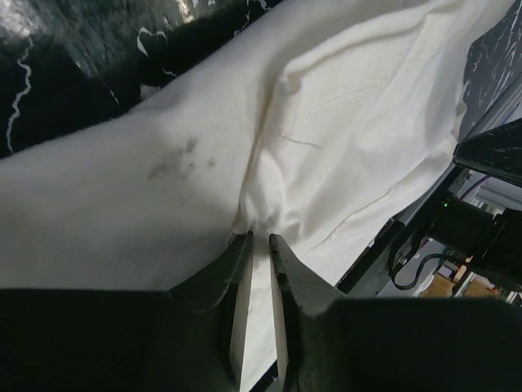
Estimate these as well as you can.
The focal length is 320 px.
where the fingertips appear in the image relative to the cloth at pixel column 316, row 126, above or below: Below.
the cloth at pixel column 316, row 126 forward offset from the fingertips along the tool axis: 1.8 cm.
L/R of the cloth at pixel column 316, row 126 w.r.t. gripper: Right.
